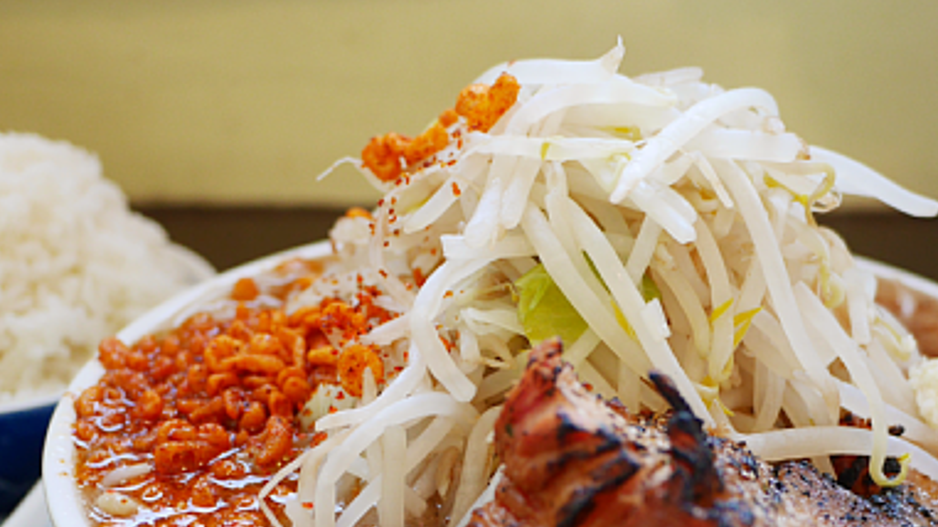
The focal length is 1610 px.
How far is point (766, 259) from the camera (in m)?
0.33
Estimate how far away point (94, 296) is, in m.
0.50
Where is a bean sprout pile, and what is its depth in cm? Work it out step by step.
Pixel: (604, 281)
Opposite edges: (308, 291), (934, 213)
Size in the image = √((934 - 308)² + (291 - 213)²) = 631 px
Physical size ≈ 13.0 cm
Depth = focal length · physical size / size in the image = 1610 · 13.0 / 631 = 33.2 cm
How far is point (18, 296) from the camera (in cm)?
48.9
